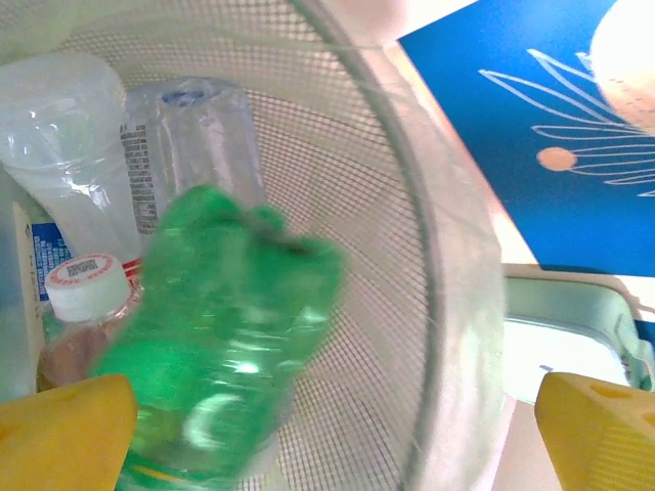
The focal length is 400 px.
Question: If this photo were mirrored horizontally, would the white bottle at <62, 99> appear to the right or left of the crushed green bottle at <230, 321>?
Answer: right

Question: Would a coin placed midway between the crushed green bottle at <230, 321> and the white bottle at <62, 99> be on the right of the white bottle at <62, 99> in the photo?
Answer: yes

